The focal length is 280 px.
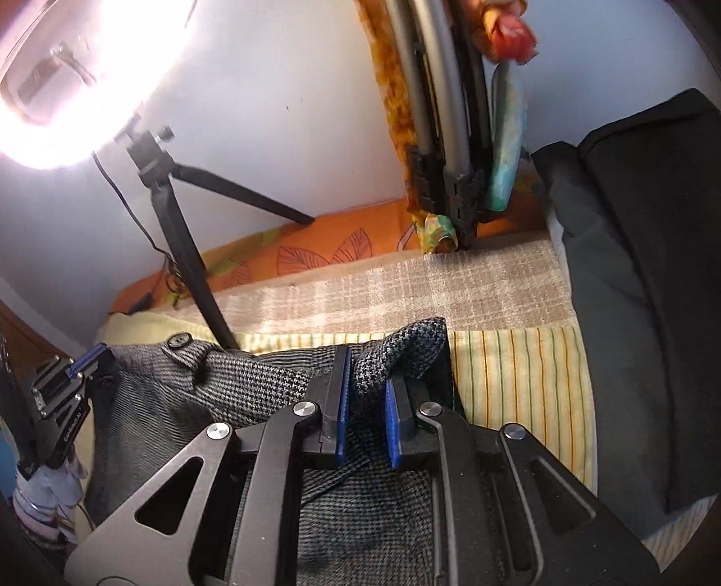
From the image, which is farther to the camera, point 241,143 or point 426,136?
point 241,143

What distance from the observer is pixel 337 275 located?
22.2 cm

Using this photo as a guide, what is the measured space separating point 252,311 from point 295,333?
53 millimetres

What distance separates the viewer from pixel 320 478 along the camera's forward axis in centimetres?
12.2

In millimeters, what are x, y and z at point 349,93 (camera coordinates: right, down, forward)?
(-8, -148, 176)

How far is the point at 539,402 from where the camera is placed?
0.12m

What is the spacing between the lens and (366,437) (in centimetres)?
11.6

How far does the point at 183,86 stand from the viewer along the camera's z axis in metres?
0.15

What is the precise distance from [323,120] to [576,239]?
0.704 ft

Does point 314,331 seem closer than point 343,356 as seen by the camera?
No

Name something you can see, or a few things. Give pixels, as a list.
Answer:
- pants [253,388]
- folded stand [451,135]
- waistband button [180,341]

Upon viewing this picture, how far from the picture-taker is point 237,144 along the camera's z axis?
0.21 metres

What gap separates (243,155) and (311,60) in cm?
10.8

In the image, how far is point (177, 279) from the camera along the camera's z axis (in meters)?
0.30

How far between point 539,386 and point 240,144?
0.29m

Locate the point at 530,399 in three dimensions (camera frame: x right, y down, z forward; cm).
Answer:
(9.5, 6.3, 12.5)

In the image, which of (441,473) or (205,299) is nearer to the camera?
(441,473)

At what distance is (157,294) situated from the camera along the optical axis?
1.007ft
